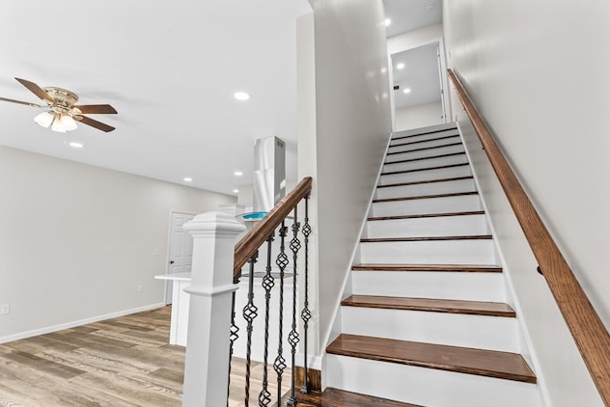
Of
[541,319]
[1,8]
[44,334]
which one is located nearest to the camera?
[541,319]

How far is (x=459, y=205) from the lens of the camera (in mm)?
2311

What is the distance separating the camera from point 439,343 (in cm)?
148

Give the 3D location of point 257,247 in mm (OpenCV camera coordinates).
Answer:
(-166, 152, 1039)

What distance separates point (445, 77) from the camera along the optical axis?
197 inches

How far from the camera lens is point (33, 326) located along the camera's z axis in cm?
417

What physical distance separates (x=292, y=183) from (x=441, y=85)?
3308mm

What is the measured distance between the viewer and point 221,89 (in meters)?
2.64

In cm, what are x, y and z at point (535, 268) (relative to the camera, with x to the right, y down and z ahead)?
(87, 25, 113)

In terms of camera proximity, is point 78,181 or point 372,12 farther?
point 78,181

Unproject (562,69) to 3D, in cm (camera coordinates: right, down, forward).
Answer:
(72, -38, 84)

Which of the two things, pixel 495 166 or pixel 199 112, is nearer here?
pixel 495 166

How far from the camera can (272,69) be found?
93.2 inches

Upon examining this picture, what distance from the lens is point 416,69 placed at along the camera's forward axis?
605cm

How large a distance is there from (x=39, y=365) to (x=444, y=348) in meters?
3.99

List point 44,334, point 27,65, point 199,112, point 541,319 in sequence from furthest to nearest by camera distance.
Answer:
1. point 44,334
2. point 199,112
3. point 27,65
4. point 541,319

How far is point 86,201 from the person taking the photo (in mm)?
4894

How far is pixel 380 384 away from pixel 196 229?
111cm

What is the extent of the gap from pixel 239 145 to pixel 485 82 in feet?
10.0

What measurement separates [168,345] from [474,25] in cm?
440

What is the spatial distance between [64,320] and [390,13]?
23.3 ft

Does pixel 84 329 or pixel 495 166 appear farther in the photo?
pixel 84 329

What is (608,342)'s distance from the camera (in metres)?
0.57
